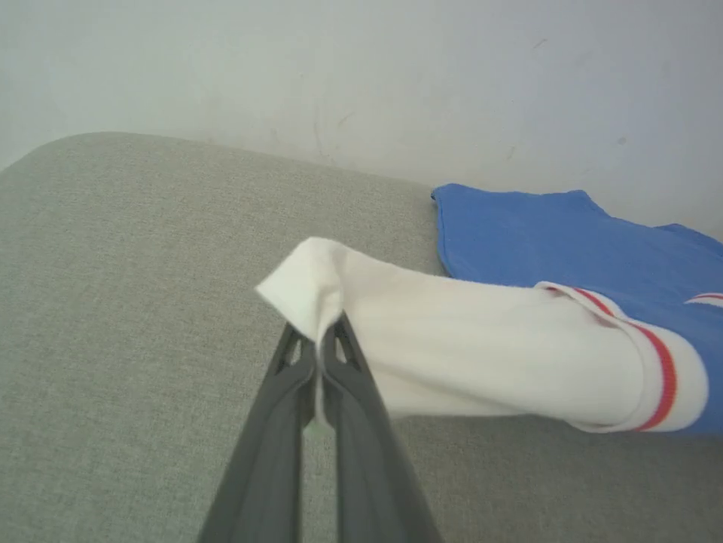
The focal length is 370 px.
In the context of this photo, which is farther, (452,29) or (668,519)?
(452,29)

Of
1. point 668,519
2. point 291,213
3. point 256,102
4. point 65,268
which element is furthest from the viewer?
point 256,102

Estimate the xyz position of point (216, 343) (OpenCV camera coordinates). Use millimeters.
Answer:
(-86, 43, 217)

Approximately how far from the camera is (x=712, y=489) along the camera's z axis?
0.689 ft

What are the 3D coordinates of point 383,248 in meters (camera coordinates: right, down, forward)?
(0.018, -0.018, 0.307)

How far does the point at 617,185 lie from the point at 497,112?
21.2 centimetres

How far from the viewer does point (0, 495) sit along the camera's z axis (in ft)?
0.490

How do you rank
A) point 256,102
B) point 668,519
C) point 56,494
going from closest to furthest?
point 56,494 → point 668,519 → point 256,102

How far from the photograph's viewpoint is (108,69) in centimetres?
47.9

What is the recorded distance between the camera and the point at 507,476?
0.635ft

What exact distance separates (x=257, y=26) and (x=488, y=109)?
30.5 centimetres

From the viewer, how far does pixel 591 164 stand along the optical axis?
0.526 metres

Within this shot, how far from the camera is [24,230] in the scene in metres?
0.261

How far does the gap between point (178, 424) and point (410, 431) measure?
119mm

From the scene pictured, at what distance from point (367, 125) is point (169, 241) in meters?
0.336

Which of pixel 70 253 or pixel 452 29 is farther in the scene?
pixel 452 29

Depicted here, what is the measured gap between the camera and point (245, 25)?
433 mm

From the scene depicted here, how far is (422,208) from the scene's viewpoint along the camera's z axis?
37.1 cm

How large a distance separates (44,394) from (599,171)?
2.095ft

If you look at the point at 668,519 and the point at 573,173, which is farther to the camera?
the point at 573,173

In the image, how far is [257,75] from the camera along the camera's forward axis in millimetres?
475

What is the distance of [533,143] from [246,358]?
1.560ft

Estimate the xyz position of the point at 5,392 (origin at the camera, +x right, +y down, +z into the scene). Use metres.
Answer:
(-0.187, 0.064, 0.178)
